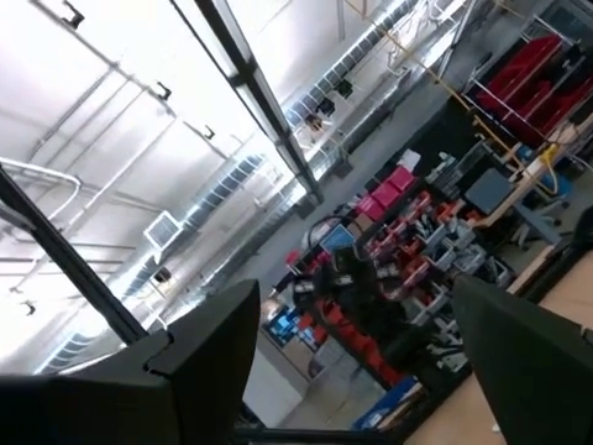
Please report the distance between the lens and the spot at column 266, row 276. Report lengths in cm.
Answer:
approx. 485.2 cm
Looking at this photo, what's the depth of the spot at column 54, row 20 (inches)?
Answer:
approx. 81.9 in
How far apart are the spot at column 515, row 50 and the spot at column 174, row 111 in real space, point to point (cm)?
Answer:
approx. 360.9 cm
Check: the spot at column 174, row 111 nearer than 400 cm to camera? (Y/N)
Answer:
Y
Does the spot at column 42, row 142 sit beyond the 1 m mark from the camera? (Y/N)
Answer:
Y
